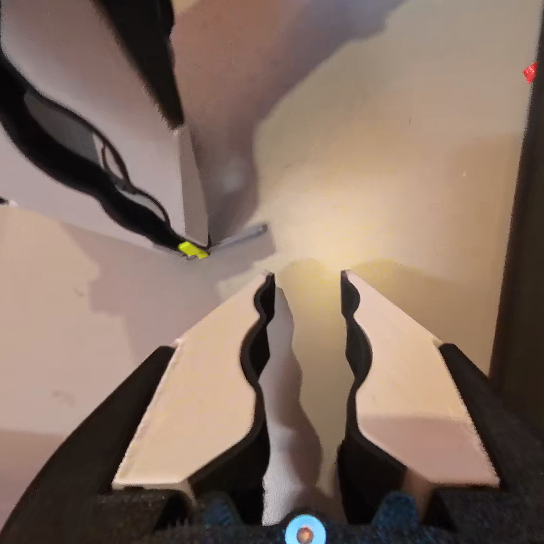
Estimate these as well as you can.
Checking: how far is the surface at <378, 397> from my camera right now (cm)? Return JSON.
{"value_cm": 7.3}
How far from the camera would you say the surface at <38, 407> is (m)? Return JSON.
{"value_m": 0.181}
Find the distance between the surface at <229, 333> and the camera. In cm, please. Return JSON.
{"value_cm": 9.9}
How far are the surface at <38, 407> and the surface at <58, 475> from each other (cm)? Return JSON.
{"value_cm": 14.2}
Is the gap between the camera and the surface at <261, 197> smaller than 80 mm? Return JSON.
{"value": false}
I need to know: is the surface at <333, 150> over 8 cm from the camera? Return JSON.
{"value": true}
